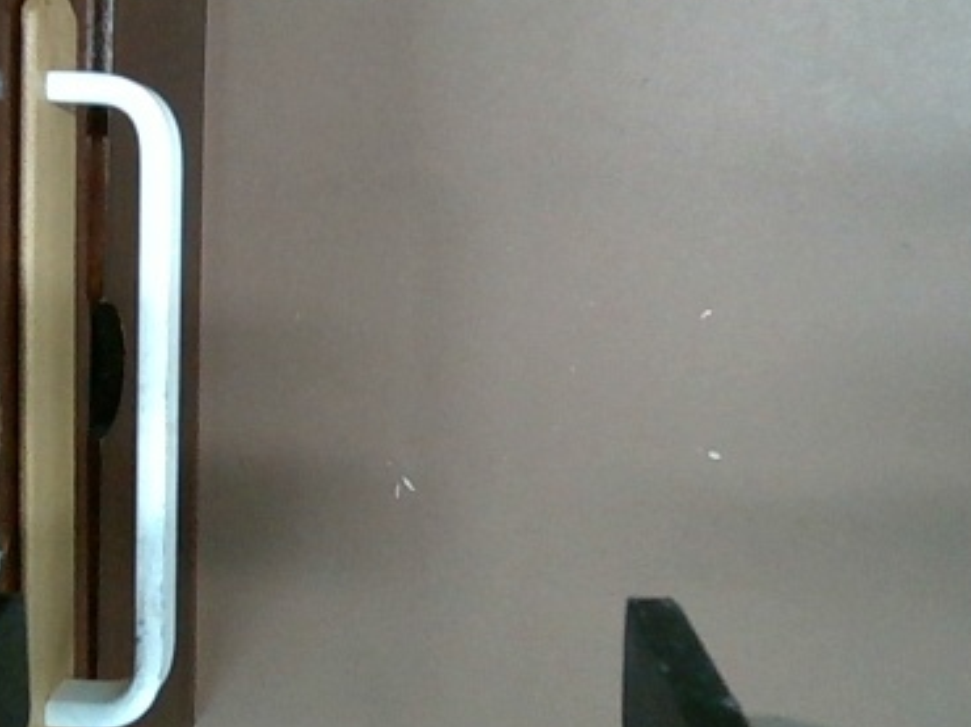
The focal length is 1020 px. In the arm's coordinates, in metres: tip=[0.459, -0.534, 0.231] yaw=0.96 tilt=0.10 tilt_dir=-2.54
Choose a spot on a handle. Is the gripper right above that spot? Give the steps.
Handle: at (150, 415)
Where the gripper would land: (417, 390)
Offset right in the image: about -0.057 m
Offset up in the image: about 0.021 m (as if seen from straight overhead; perspective puts the point's pixel below the landing spot)
Image right, in the arm's axes = (cos(yaw), sin(yaw)) = (cos(0.96), sin(0.96)) = (0.574, 0.819)
Image up, in the arm's axes = (-sin(yaw), cos(yaw)) = (-0.819, 0.574)
Move = offset right * image right + offset up * image up = -0.057 * (0.574, 0.819) + 0.021 * (-0.819, 0.574) = (-0.050, -0.035) m
Goal = tip + move = (0.459, -0.534) + (-0.050, -0.035) = (0.409, -0.569) m
Distance to move = sqrt((-0.050)^2 + (-0.035)^2) = 0.061 m
Lined up (within 0.02 m)? 0.061 >= 0.02, so no
